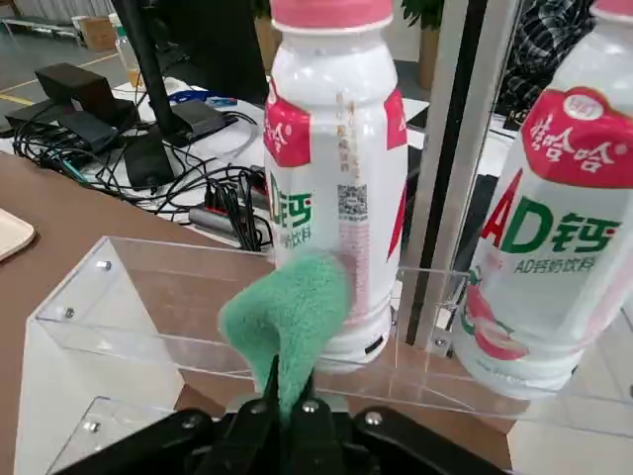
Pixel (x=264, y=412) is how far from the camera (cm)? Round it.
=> 11 cm.
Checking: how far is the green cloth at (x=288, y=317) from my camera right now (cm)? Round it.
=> I'd estimate 14 cm.
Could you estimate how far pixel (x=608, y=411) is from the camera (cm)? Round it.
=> Close to 19 cm.
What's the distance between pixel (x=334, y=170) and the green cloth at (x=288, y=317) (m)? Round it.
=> Just about 0.06 m.
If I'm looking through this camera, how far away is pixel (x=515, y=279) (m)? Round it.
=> 0.16 m, roughly.
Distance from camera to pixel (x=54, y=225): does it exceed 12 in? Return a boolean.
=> True
